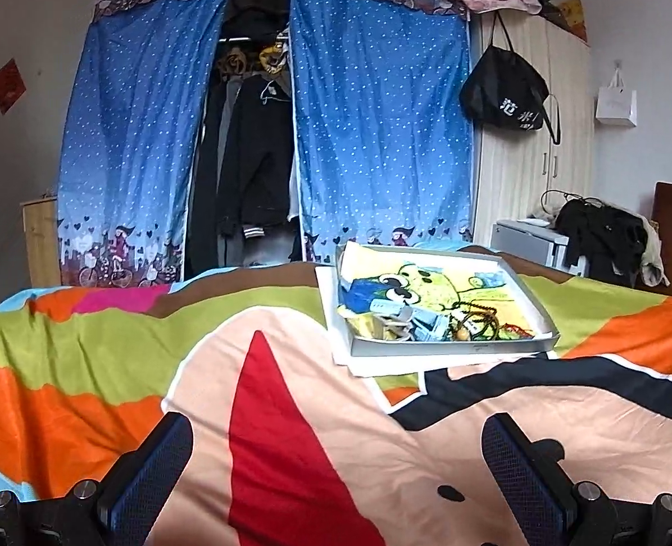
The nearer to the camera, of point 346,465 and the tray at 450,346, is point 346,465.
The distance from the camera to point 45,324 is 455 mm.
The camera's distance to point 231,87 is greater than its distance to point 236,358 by 671 mm.
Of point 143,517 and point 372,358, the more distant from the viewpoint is point 372,358.
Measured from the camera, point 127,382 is 368 mm away.
